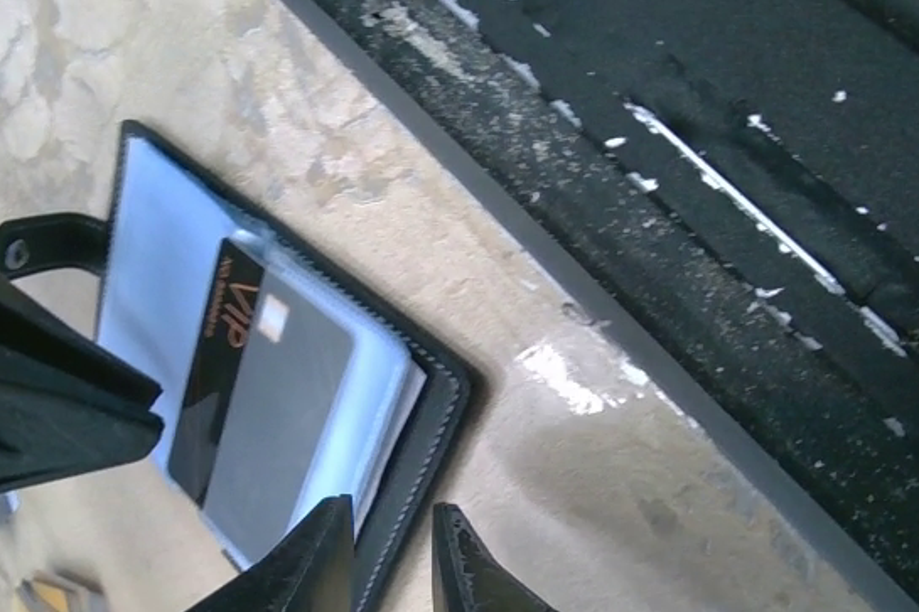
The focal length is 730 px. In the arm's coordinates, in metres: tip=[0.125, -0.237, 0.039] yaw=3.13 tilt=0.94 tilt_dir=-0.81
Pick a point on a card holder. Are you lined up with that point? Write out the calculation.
Card holder: at (42, 243)
Spot straight below the gripper: (481, 486)
Error right in the image ≈ -0.167 m
Error up in the image ≈ 0.053 m
Image right, in the arm's axes = (cos(yaw), sin(yaw)) = (cos(3.13), sin(3.13)) = (-1.000, 0.012)
Image up, in the arm's axes = (-sin(yaw), cos(yaw)) = (-0.012, -1.000)
Move = error right * image right + error up * image up = -0.167 * (-1.000, 0.012) + 0.053 * (-0.012, -1.000) = (0.166, -0.055) m
New position = tip + move = (0.125, -0.237) + (0.166, -0.055) = (0.291, -0.292) m
Distance to move = sqrt(0.166^2 + (-0.055)^2) = 0.175 m
Lined up (within 0.02 m)? 0.175 >= 0.02, so no
